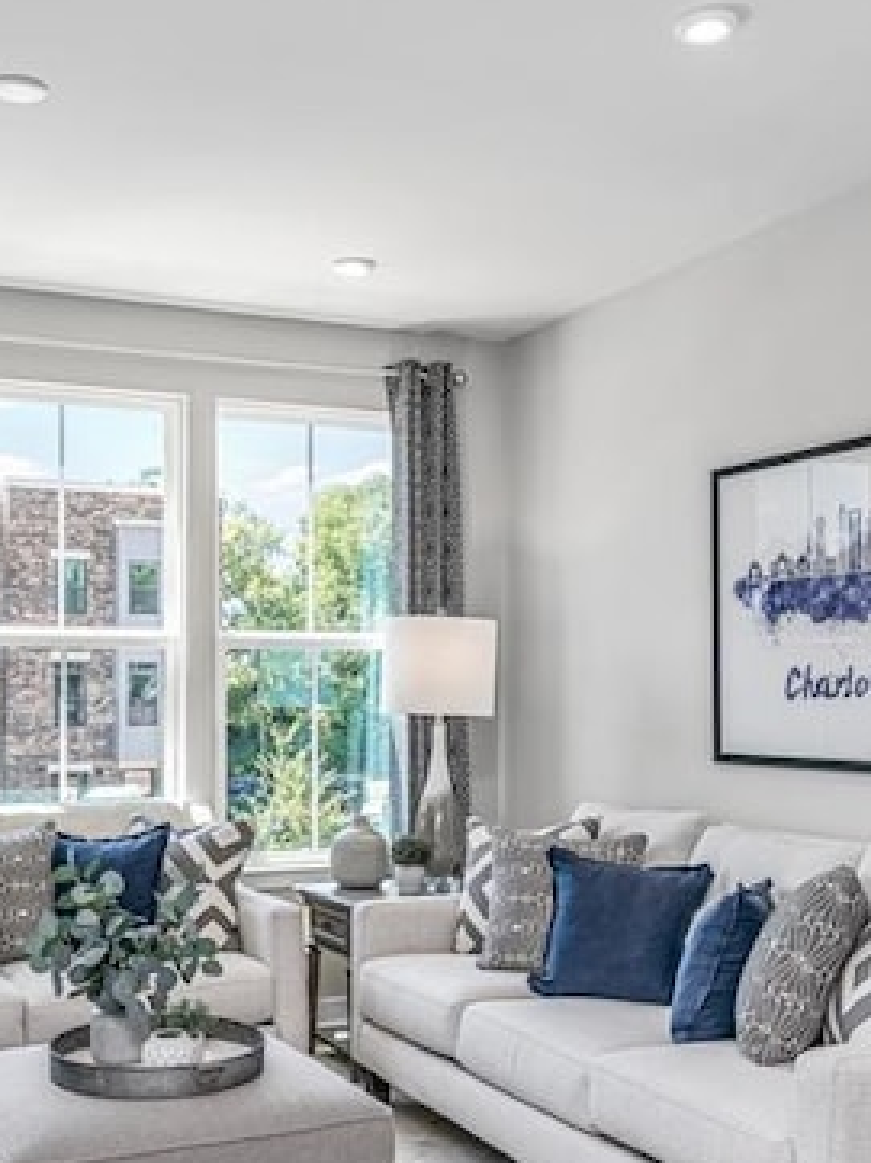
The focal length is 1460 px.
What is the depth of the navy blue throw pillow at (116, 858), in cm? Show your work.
Opposite edges: (52, 864), (164, 864)
True size: about 33.6 cm
Size in pixels = 164 - 52 = 112 px
Distance from the camera = focal length * true size / size in pixels = 1460 * 33.6 / 112 = 438.0 cm
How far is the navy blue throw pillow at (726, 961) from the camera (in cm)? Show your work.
Opposite edges: (741, 884), (695, 1042)
True size: about 37.5 cm
Size in pixels = sqrt((741 - 695)^2 + (1042 - 884)^2) = 165 px
Distance from the camera = focal length * true size / size in pixels = 1460 * 37.5 / 165 = 331.8 cm
